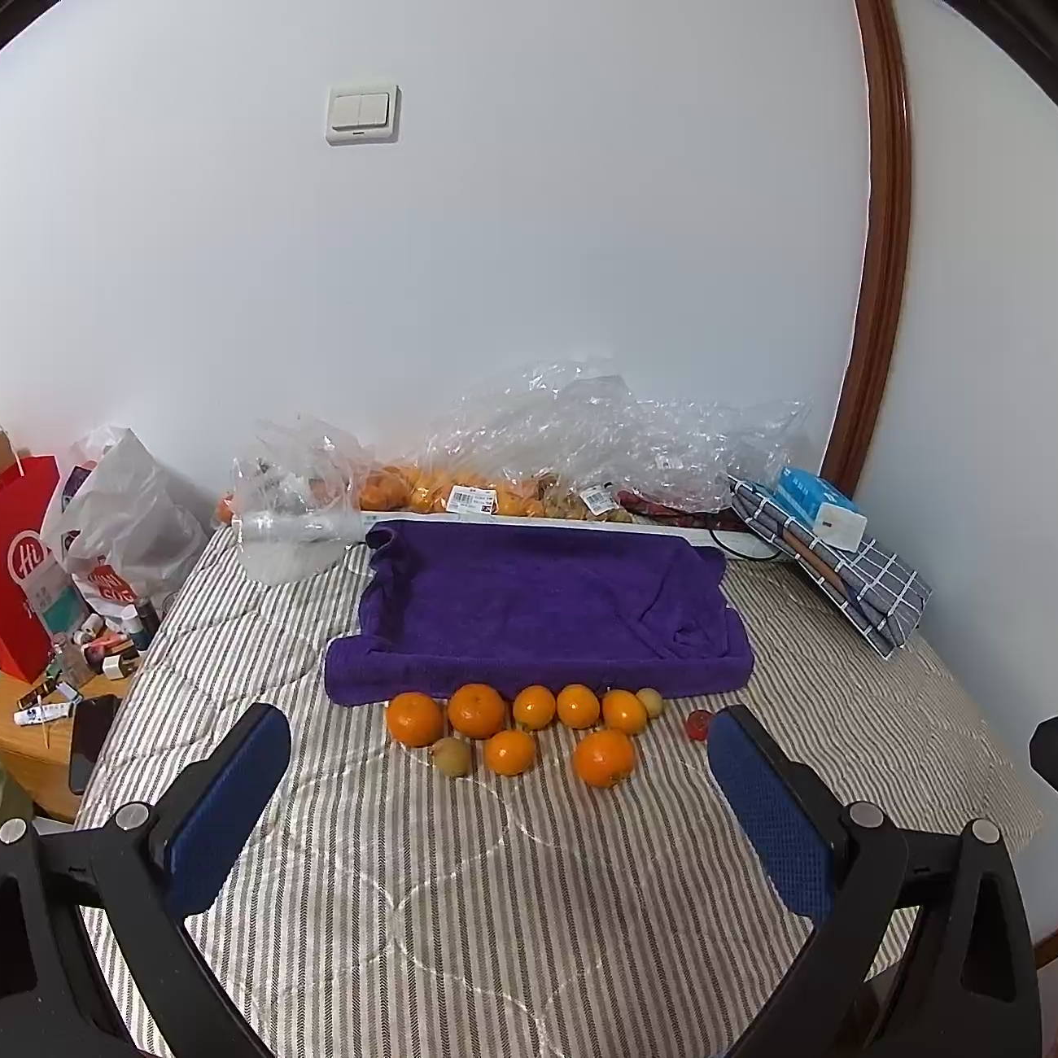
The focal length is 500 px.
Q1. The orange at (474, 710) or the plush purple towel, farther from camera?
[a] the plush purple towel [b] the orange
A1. a

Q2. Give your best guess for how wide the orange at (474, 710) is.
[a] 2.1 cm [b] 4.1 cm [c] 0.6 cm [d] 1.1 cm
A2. b

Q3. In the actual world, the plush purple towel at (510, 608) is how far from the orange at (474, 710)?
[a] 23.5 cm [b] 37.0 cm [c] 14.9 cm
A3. c

